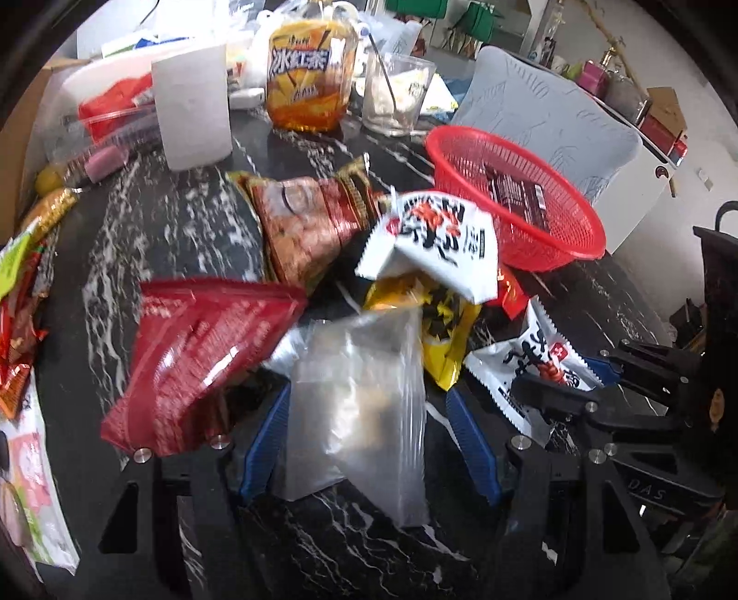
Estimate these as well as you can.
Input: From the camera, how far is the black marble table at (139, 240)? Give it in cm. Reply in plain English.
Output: From the lens, the black marble table at (139, 240) is about 16.4 centimetres away.
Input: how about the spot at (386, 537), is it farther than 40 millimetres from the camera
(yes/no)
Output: yes
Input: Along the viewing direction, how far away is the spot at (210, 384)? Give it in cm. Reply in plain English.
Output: From the lens, the spot at (210, 384) is about 8.0 centimetres away.
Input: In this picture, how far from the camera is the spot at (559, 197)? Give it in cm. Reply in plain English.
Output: The z-distance from the camera to the spot at (559, 197) is 23.0 centimetres.
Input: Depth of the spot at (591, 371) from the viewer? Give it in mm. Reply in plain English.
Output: The spot at (591, 371) has a depth from the camera of 128 millimetres.
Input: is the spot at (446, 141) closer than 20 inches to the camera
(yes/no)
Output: yes
